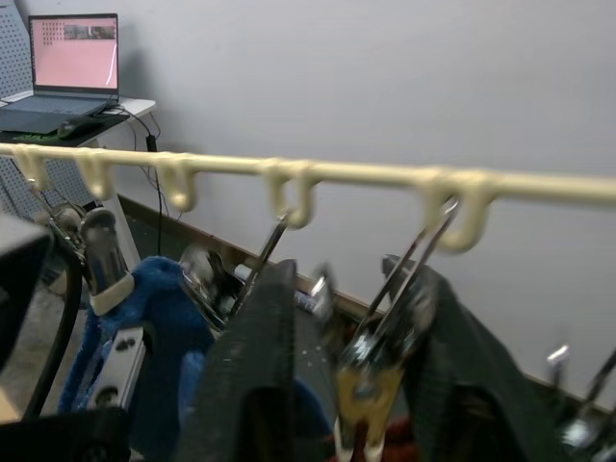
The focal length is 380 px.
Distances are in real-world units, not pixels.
point-to-point distance point [186, 258]–point [101, 29]:
118.8cm.
point [117, 77] camera distance:
103.8cm.
point [400, 372]-point [101, 29] closer to camera:
Point [400, 372].
point [117, 77] / point [116, 85] distance:
2.2cm.
sensor-to-point [186, 258] distance:
11.8cm.
